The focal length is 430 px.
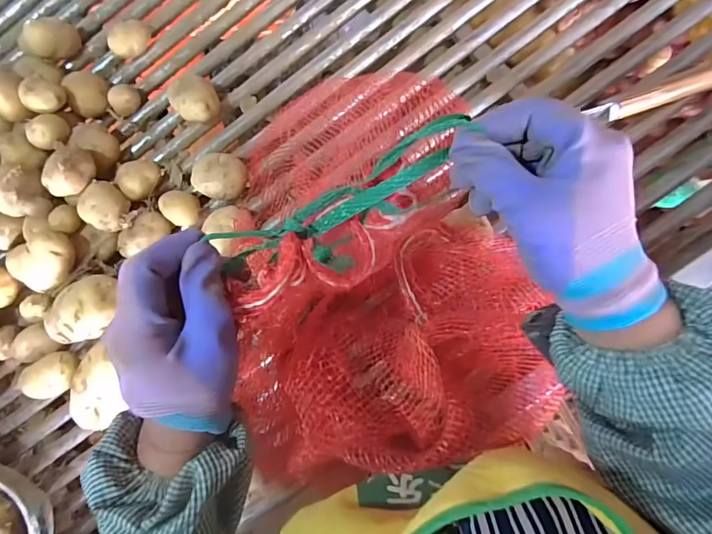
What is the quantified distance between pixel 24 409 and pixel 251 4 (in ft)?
1.911

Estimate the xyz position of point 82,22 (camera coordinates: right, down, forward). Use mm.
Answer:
(-363, -324, 536)

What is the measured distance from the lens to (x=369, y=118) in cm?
50.6

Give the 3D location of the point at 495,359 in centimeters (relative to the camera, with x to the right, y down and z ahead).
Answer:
(12.2, 8.3, 40.1)

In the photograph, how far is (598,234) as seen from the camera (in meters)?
0.237

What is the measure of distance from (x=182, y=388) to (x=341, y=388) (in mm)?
110

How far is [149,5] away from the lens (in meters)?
0.537

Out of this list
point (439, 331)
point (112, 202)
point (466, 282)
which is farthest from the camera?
point (112, 202)

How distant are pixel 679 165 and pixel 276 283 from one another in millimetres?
466

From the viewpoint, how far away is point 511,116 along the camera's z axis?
25.1 centimetres

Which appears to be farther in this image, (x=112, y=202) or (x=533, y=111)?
(x=112, y=202)

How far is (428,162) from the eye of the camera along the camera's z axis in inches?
10.39

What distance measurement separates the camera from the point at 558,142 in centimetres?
23.8

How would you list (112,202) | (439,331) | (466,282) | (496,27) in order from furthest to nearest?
(496,27) > (112,202) > (466,282) > (439,331)

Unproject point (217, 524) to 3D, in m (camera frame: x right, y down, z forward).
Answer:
(-0.090, 0.166, 0.270)

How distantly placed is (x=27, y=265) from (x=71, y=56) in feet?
0.940

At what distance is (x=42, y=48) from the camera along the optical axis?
1.607ft

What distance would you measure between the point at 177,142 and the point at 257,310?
0.364 metres

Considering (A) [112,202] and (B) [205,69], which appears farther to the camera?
(B) [205,69]

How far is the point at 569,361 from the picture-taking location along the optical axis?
0.279m

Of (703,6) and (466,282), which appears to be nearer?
(466,282)

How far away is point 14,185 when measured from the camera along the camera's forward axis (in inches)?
16.95

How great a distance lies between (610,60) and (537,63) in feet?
0.239
